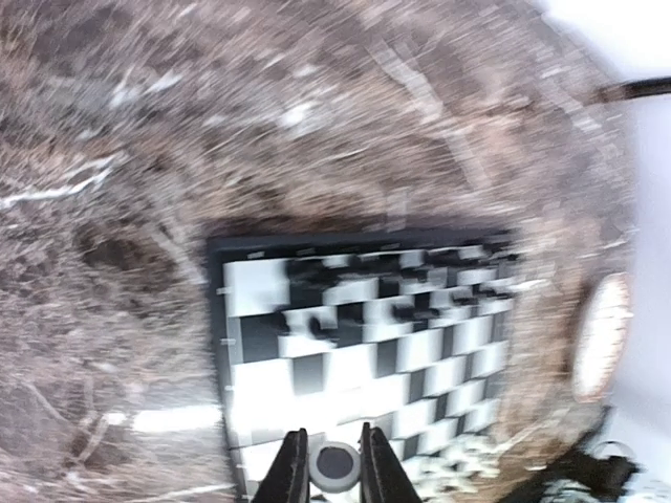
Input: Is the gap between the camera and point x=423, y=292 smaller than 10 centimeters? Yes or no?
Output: No
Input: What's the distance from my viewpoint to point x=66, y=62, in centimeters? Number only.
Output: 16.0
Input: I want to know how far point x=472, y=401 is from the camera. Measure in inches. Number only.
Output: 12.3
